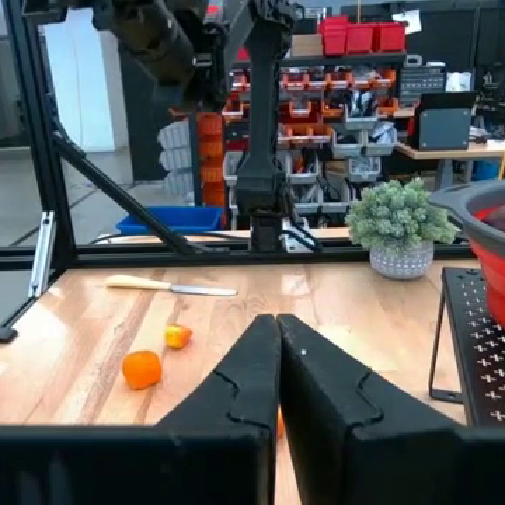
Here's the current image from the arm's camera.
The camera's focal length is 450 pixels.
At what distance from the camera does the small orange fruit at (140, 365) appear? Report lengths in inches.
19.0 in.

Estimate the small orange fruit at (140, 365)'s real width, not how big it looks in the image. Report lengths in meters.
0.040 m.

